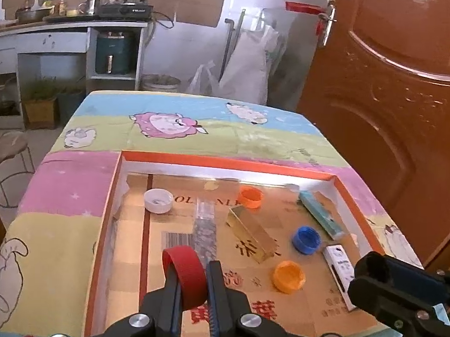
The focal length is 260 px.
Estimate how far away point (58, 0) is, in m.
1.336
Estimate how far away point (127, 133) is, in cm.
40.0
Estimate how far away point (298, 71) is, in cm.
135.8
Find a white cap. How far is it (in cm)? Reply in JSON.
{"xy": [158, 199], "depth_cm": 27.3}
